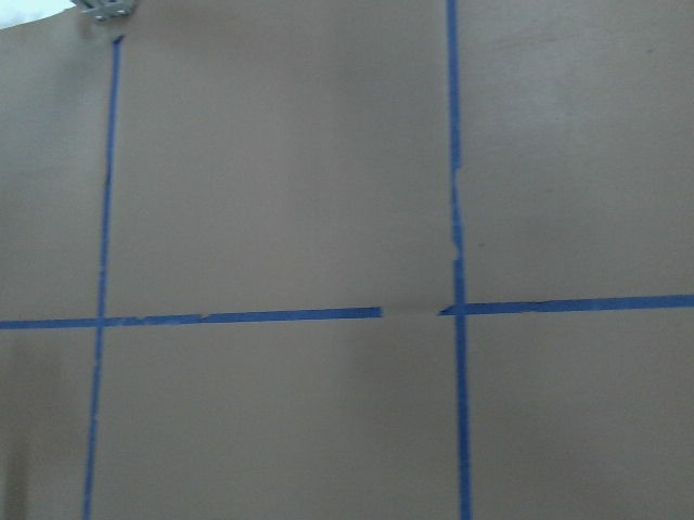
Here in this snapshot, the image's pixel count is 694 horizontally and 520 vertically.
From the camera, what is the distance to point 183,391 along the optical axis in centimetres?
52.0

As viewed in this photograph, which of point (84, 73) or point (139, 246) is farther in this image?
point (84, 73)

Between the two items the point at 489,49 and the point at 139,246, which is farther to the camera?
the point at 139,246

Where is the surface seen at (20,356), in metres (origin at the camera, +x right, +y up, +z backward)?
(-0.387, -0.116, -0.589)

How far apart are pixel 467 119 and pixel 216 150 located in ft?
0.884

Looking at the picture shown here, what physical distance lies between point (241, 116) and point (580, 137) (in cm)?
34.2

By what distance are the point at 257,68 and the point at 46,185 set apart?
304 millimetres

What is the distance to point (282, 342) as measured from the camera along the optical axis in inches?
19.55

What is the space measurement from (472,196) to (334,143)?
150mm

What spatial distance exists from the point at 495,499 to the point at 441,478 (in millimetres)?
46

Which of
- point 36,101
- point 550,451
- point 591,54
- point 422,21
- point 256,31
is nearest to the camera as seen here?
point 550,451

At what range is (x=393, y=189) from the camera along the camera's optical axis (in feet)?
1.595

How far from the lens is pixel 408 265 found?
1.545 feet

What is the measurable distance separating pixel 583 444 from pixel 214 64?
1.743ft

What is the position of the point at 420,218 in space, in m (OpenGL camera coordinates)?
(0.068, 0.038, -0.474)

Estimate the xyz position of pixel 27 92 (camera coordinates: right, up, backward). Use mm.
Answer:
(-416, 215, -648)

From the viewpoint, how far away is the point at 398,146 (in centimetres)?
49.1

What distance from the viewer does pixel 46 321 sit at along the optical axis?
0.585 meters

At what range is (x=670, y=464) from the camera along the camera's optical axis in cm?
38.8

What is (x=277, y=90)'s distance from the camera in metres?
0.540

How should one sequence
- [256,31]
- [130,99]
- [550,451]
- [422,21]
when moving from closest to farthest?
1. [550,451]
2. [422,21]
3. [256,31]
4. [130,99]

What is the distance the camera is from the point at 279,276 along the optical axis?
508mm

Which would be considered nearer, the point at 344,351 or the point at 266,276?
the point at 344,351
